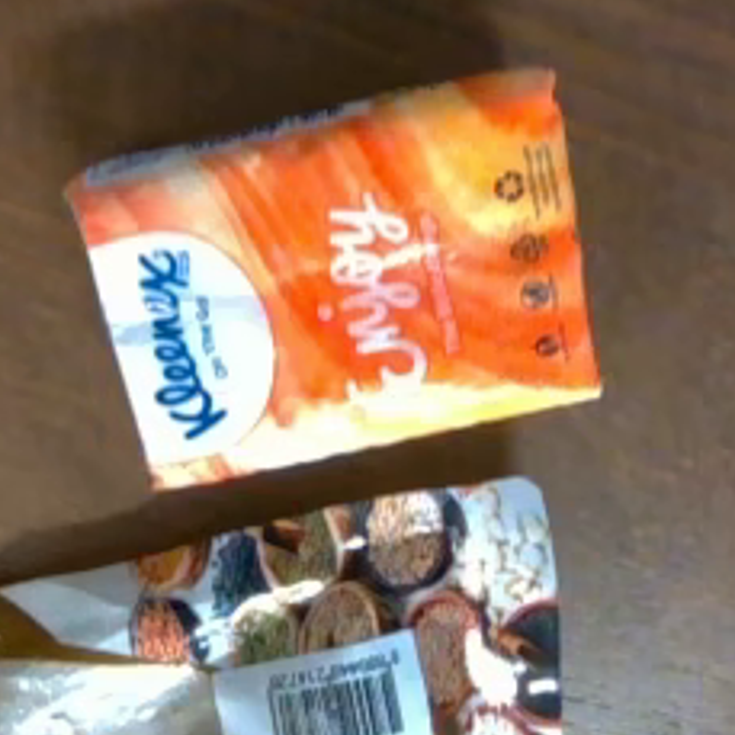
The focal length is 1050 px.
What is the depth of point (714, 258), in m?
0.184
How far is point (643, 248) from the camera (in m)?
0.184
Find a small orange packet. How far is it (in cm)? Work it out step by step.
Position in the image: (338, 271)
Edges: (110, 330), (571, 229)
Span in pixels = sqrt((571 - 110)^2 + (330 - 229)^2) = 472 px
True span ≈ 7.2 cm
Depth = focal length * true span / span in pixels = 1050 * 7.2 / 472 = 16.0 cm
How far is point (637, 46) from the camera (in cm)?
17.4
